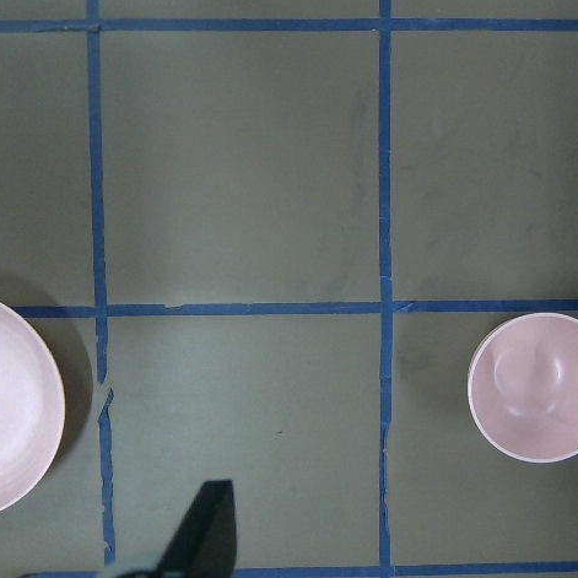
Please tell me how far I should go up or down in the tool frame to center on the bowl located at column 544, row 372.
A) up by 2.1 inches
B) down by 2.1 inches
B) down by 2.1 inches

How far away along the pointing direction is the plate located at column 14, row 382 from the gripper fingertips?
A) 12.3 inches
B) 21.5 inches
A) 12.3 inches

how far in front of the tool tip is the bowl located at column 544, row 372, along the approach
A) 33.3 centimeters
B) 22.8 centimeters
A) 33.3 centimeters

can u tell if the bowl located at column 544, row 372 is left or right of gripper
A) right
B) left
A) right

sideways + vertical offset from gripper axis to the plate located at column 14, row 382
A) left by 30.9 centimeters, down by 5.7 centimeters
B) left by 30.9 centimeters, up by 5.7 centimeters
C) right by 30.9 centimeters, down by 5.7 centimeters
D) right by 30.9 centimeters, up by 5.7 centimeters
A) left by 30.9 centimeters, down by 5.7 centimeters

